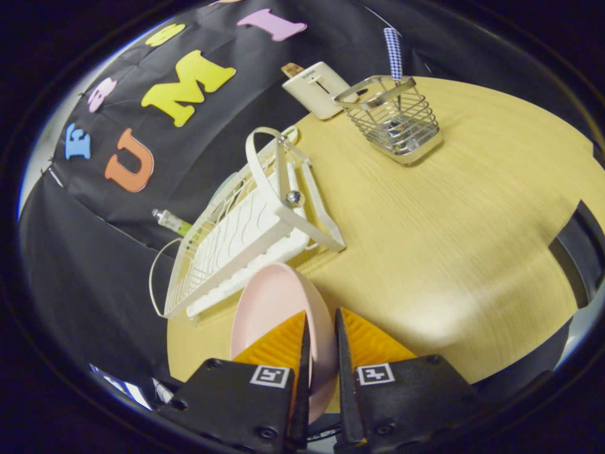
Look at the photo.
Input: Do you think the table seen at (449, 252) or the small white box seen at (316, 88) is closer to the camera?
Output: The table
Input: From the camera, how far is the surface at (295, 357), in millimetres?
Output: 78 millimetres
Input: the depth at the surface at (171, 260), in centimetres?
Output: 97.9 centimetres
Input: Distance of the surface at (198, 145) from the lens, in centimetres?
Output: 70.6 centimetres
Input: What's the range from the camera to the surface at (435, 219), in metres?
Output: 0.140 metres
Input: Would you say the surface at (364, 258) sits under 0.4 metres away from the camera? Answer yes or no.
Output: Yes
